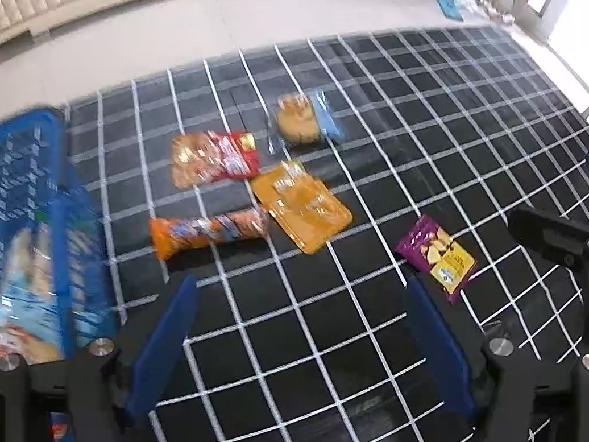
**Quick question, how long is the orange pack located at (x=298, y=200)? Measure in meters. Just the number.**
0.088

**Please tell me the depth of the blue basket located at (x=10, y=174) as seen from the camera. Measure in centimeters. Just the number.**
29.7

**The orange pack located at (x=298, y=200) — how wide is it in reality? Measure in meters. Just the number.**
0.059

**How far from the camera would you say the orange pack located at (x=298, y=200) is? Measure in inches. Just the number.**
13.1

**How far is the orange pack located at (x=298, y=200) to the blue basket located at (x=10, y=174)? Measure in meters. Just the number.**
0.330

